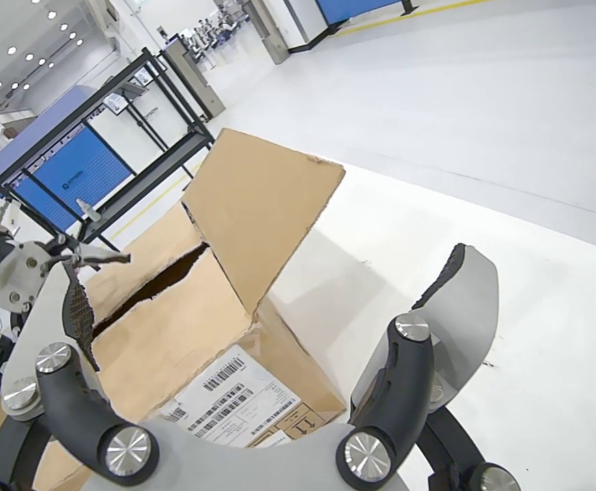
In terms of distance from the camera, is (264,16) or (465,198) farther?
(264,16)

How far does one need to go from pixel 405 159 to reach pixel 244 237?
5.235 ft

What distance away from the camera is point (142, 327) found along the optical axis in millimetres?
294

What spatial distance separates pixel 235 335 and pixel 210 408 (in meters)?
0.064

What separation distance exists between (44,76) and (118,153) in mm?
2954

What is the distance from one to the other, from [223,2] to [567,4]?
4.793 m

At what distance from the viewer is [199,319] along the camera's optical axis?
25.8 cm

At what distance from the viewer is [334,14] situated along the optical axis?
4.161 metres

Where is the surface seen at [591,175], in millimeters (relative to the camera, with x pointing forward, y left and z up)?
(1122, -975, 229)

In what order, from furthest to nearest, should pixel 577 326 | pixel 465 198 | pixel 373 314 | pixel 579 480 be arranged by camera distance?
pixel 465 198 → pixel 373 314 → pixel 577 326 → pixel 579 480

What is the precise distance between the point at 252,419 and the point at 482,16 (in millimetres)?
3103

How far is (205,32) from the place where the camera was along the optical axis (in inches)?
195.68

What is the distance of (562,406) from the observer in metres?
0.239

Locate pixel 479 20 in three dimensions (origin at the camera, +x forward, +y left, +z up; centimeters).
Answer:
(233.5, -130.1, 160.6)

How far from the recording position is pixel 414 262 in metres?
0.385

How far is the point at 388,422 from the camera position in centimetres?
6.6

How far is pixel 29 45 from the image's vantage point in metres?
4.496

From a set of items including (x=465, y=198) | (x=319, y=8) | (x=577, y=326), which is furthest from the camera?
(x=319, y=8)

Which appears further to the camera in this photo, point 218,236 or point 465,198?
point 465,198

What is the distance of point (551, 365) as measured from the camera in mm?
258

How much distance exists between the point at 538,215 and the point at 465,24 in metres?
2.031

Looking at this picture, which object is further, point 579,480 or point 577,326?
point 577,326

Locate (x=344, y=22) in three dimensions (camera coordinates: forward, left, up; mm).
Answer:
(4352, -608, 3008)
